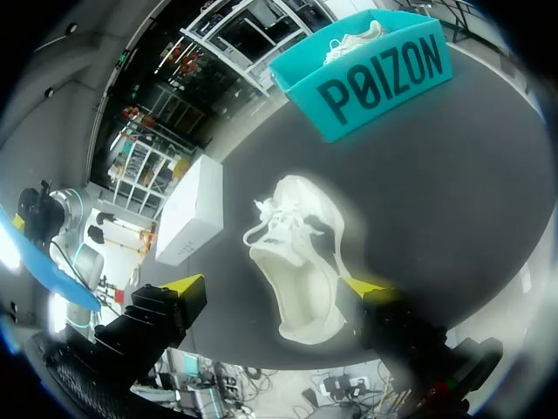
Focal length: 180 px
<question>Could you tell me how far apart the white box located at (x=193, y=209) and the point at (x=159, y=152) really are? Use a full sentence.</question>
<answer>A straight line from the white box located at (x=193, y=209) to the point at (x=159, y=152) would be 3251mm long.</answer>
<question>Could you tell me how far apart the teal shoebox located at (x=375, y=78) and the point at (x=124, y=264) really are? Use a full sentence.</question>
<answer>A straight line from the teal shoebox located at (x=375, y=78) to the point at (x=124, y=264) would be 4813mm long.</answer>
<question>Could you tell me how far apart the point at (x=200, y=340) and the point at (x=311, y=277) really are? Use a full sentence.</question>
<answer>A straight line from the point at (x=200, y=340) to the point at (x=311, y=277) would be 480mm long.</answer>
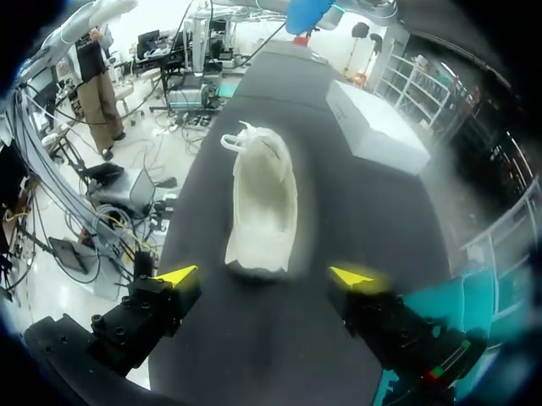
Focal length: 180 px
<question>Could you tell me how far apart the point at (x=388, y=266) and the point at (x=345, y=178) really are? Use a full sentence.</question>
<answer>A straight line from the point at (x=388, y=266) to the point at (x=345, y=178) would be 213mm long.</answer>
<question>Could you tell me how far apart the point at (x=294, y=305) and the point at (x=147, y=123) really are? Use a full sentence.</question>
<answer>A straight line from the point at (x=294, y=305) to the point at (x=147, y=123) would be 2244mm long.</answer>
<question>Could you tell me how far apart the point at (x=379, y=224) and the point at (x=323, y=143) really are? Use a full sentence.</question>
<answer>A straight line from the point at (x=379, y=224) to the point at (x=323, y=143) would be 249mm long.</answer>
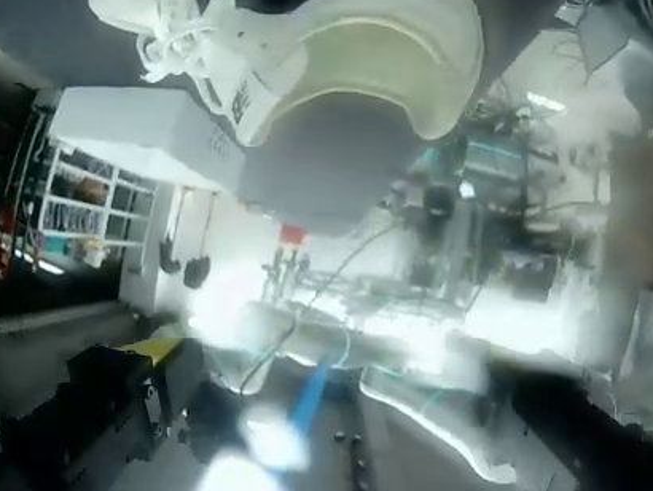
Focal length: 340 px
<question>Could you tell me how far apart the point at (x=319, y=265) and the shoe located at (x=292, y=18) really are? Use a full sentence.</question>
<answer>A straight line from the point at (x=319, y=265) to the shoe located at (x=292, y=18) would be 4323mm long.</answer>
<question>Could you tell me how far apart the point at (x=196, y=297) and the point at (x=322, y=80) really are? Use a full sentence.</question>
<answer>A straight line from the point at (x=196, y=297) to the point at (x=322, y=80) would be 5060mm long.</answer>
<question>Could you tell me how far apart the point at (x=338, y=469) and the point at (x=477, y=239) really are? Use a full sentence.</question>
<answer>A straight line from the point at (x=338, y=469) to the point at (x=477, y=239) would be 2373mm long.</answer>
